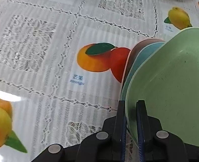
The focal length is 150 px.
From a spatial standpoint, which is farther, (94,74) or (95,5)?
(95,5)

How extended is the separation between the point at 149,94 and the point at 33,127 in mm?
127

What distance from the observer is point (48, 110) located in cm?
16.3

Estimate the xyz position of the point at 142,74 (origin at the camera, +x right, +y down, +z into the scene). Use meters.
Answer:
(0.036, -0.005, 0.126)

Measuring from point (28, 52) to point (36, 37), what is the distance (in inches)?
0.91

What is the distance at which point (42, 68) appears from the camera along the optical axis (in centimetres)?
17.7

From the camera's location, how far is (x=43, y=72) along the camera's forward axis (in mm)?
176

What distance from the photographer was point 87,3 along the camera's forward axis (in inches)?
8.69

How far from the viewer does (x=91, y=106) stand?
6.85 inches

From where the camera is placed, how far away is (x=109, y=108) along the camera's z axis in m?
0.177

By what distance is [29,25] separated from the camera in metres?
0.190

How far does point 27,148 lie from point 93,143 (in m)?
0.112

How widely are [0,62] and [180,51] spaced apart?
213mm

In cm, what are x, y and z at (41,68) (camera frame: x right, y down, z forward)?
(-7.1, -1.4, 17.6)

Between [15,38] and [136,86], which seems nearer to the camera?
[136,86]

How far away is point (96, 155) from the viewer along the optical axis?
6.8 cm

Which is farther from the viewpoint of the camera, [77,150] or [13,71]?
[13,71]

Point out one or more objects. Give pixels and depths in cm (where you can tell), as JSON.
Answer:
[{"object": "green plate", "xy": [190, 82], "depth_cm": 13.4}, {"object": "pinkish plate", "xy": [141, 43]}, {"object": "teal plate", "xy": [145, 55]}]
